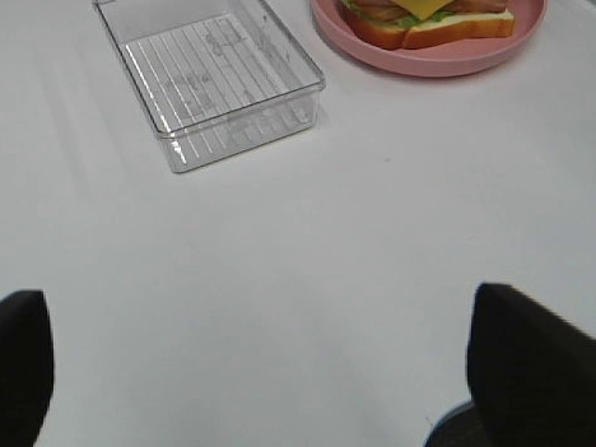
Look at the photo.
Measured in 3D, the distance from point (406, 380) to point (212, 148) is 21.3 cm.
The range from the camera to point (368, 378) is 38.0 cm.
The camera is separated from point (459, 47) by 55.4 cm.
